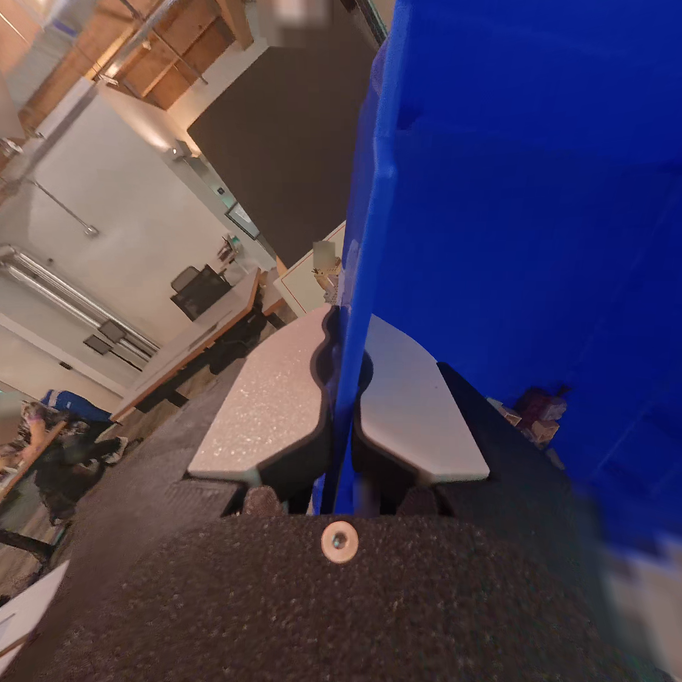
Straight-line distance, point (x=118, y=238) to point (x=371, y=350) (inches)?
208.3in.

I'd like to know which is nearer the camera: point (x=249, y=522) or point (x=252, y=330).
Point (x=249, y=522).

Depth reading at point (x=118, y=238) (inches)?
164.5in.

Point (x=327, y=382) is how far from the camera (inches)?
4.1in.

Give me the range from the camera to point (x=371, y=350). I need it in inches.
3.9in.

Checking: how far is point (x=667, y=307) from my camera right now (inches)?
6.8in.

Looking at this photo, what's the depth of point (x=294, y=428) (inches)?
2.9in.

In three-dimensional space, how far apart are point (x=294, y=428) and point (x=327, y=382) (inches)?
1.3in.

